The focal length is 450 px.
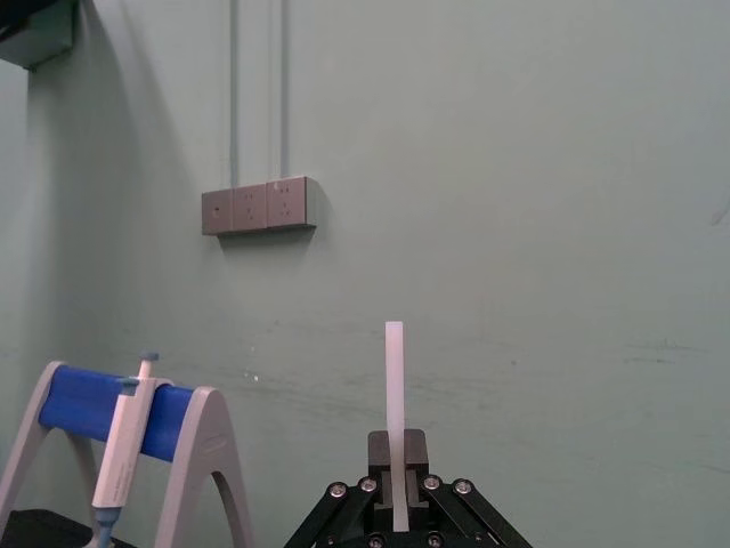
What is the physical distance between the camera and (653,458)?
22.55 inches

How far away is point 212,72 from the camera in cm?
95.4

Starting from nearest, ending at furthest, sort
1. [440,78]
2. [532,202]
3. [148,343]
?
[532,202] < [440,78] < [148,343]

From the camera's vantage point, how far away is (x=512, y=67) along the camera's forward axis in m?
0.664

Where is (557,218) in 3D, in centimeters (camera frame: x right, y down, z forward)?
(26.5, -8.9, 63.3)

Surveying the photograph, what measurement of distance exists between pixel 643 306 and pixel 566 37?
39.0 cm

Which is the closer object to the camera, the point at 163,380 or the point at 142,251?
the point at 163,380

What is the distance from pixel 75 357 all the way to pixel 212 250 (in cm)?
56.1

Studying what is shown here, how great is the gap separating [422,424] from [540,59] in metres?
0.578

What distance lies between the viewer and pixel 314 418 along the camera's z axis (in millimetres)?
815

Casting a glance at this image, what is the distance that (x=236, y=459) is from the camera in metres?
0.459

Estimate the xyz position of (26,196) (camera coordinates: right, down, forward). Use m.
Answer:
(-1.004, -0.247, 1.303)

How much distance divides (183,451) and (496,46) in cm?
68.2

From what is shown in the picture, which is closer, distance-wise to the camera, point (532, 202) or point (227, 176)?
point (532, 202)

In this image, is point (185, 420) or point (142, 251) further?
point (142, 251)

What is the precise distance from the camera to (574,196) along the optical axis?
0.623m

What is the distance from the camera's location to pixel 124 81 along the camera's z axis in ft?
3.598

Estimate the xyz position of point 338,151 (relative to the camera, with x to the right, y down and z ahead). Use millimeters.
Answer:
(-56, -233, 803)

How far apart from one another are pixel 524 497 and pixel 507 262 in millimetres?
341

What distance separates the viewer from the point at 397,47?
2.465 ft

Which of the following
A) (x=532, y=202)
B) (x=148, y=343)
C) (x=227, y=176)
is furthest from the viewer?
(x=148, y=343)

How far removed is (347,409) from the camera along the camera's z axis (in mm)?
783

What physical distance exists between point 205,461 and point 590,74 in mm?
676
